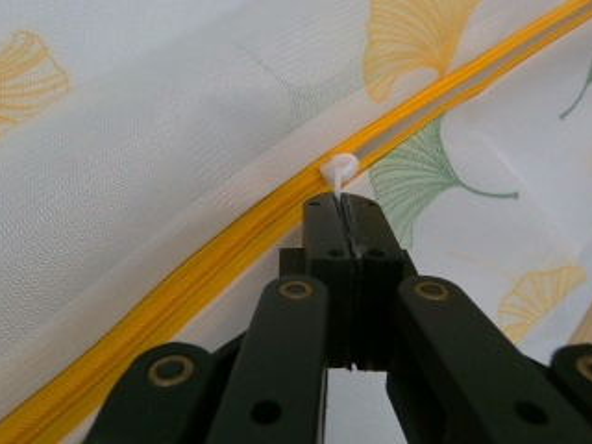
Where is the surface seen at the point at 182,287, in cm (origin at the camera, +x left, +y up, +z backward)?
(3.5, -2.0, -12.3)

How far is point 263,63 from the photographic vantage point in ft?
0.443

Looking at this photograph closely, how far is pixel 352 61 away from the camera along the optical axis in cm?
14.9

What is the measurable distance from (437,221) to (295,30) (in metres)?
0.089

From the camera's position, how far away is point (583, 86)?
20.1 centimetres

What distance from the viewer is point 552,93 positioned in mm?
192

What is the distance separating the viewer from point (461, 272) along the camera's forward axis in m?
0.160

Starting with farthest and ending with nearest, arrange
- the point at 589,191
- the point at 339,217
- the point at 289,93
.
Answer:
the point at 589,191
the point at 289,93
the point at 339,217

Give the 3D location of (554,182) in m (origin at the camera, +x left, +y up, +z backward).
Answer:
(-0.121, 0.019, -0.186)

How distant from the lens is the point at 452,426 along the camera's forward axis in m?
0.053

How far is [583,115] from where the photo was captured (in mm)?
199

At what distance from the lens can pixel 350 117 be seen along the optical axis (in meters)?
0.150

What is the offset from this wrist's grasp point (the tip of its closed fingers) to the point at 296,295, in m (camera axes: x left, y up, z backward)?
(0.010, -0.011, 0.038)

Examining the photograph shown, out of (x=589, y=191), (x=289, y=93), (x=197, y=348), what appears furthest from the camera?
(x=589, y=191)

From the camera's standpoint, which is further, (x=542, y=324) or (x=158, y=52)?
(x=542, y=324)

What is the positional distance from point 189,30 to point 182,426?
0.391 feet

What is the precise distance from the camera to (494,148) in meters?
0.175

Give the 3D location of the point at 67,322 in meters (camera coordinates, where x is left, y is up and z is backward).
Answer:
(0.063, -0.028, -0.110)

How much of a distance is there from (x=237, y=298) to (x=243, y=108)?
6.2 centimetres

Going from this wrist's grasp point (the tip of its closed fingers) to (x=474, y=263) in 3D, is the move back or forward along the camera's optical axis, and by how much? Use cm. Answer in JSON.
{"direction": "forward", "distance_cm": 5.1}

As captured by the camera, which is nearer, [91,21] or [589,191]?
[91,21]

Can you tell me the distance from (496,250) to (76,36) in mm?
170

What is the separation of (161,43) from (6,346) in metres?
0.097

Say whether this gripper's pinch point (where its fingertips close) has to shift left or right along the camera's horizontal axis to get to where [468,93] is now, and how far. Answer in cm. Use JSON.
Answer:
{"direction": "right", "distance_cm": 6.5}

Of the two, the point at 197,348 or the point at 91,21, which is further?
the point at 91,21

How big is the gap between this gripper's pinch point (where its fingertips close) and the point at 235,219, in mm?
37

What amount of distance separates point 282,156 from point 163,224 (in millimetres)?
44
